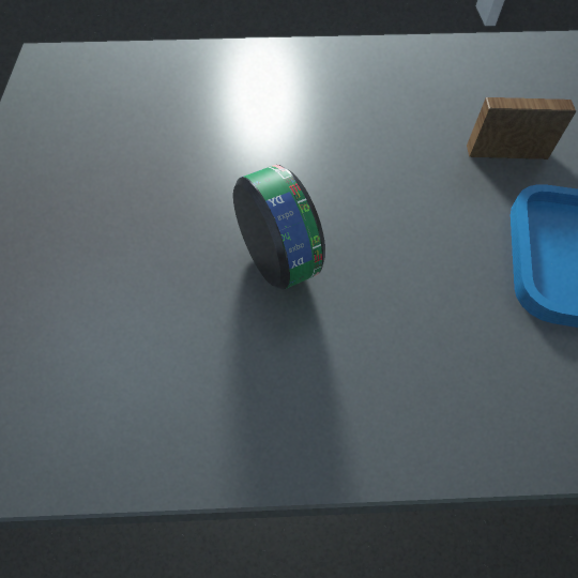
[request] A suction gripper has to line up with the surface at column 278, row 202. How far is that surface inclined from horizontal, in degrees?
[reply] 16°
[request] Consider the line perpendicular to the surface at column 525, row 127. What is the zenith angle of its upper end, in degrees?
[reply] 90°
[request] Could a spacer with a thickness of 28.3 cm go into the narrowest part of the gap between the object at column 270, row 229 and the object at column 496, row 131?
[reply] Nope
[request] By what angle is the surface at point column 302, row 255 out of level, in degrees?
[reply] 69°
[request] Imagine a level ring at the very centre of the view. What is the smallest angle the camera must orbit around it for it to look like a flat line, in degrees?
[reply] 57°
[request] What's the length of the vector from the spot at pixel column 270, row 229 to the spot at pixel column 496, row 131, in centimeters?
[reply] 24.8 cm
